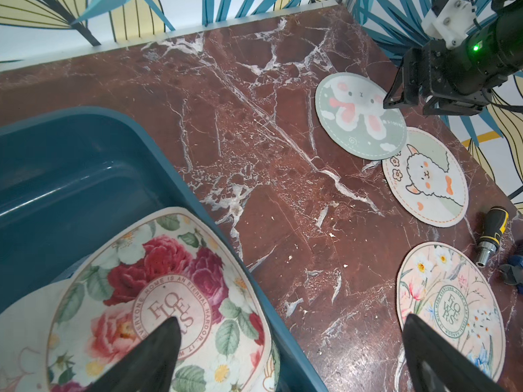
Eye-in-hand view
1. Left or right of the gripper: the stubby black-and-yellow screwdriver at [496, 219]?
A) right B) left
A
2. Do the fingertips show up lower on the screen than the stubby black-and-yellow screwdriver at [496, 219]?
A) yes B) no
A
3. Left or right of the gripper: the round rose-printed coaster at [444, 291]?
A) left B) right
B
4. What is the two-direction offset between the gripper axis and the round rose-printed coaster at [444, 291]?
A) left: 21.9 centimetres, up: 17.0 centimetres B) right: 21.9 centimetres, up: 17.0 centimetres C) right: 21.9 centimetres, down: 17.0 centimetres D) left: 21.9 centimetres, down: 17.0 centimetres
C
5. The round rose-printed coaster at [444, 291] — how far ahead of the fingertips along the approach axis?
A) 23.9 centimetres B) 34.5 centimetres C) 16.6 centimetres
C
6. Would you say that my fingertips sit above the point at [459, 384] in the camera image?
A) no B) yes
B
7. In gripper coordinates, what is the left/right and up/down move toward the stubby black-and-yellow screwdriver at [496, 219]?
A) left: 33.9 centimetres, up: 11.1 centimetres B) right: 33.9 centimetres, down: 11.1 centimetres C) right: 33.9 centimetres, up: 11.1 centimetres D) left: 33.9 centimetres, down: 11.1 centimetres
B
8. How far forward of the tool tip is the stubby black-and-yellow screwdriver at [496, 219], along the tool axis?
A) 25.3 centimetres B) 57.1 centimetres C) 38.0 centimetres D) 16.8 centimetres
A
